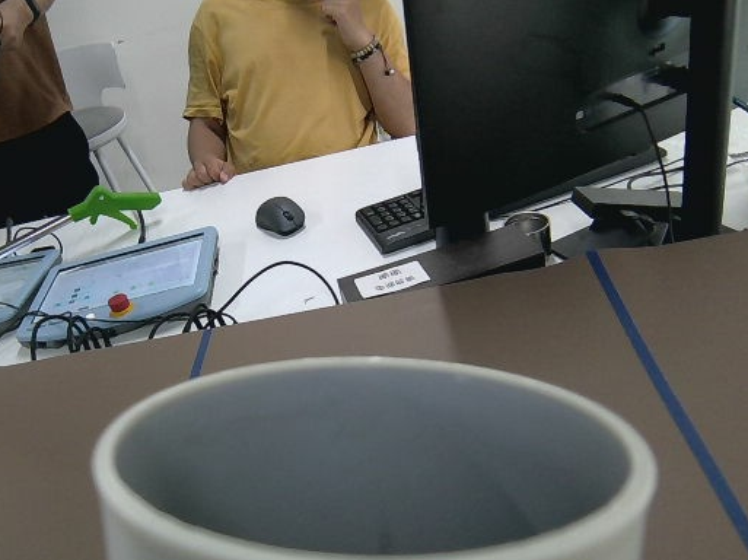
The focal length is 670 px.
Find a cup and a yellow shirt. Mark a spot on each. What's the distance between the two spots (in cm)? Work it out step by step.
Cup: pixel (343, 515), depth ~ 12.4 cm
Yellow shirt: pixel (274, 73), depth ~ 149.8 cm
Offset across the image ~ 59.2 cm
Depth offset = 149.8 - 12.4 = 137.4 cm
Total distance = sqrt(offset across the image**2 + depth offset**2) = sqrt(59.2**2 + 137.4**2) = 149.6 cm
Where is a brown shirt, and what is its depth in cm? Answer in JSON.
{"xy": [19, 95], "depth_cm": 164.4}
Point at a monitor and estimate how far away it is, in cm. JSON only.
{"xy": [524, 61], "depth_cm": 64.9}
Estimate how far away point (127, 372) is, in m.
0.708
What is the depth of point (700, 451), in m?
0.448
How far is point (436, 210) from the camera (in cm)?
71.6
